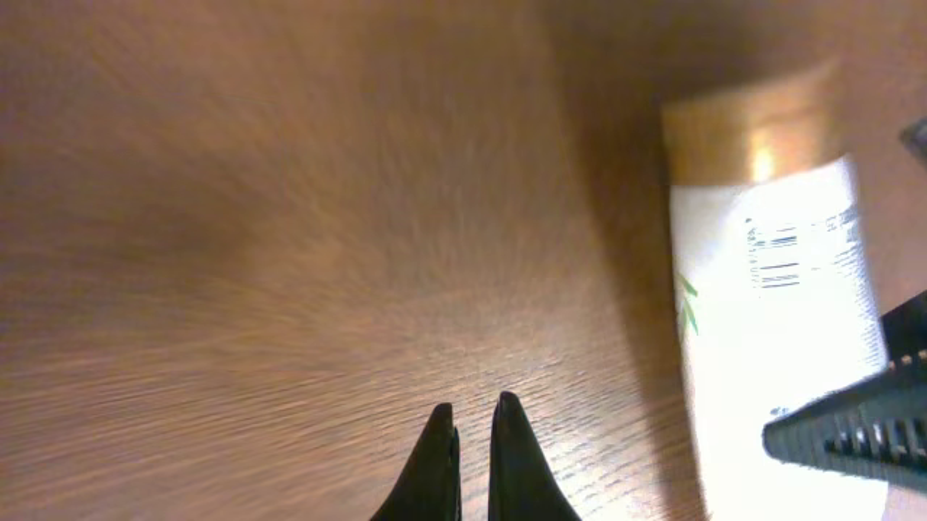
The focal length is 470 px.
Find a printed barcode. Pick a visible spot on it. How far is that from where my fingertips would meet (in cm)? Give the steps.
Where the fingertips would meet: at (460, 427), depth ≈ 9.5 cm
Printed barcode: at (771, 240), depth ≈ 15.4 cm
Ahead = object depth - fingertip depth = 15.4 - 9.5 = 5.9 cm
Right of the fingertips ≈ 10.2 cm
Down from the fingertips ≈ -4.0 cm
Distance = sqrt(ahead^2 + right^2 + down^2) = sqrt(5.9^2 + 10.2^2 + (-4.0)^2) = 12.4 cm
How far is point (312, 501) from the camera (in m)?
0.139
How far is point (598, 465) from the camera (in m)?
0.181
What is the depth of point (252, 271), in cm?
13.0
